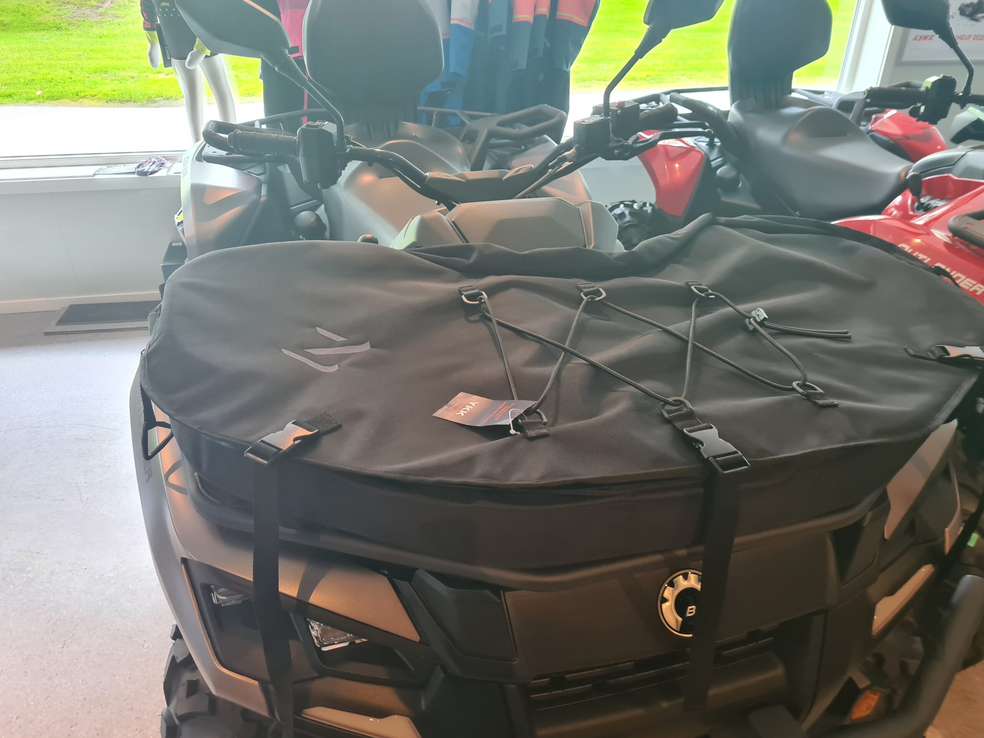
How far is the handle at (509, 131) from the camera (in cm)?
195.0
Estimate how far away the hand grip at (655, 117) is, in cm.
138.0
